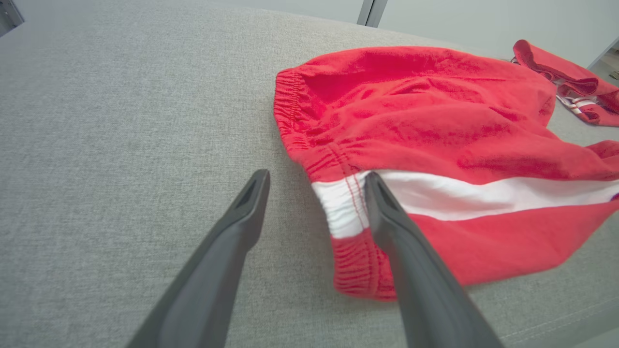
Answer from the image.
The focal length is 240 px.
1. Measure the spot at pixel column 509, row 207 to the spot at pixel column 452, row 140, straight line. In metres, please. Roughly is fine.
0.06 m
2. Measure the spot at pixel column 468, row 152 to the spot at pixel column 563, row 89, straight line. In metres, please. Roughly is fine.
0.39 m
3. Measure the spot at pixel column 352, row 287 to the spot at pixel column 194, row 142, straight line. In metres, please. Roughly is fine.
0.14 m
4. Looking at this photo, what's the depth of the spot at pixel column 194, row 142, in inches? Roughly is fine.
7 in
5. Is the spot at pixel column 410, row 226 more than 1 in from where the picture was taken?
yes
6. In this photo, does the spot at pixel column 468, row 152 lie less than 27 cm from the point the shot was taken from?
yes
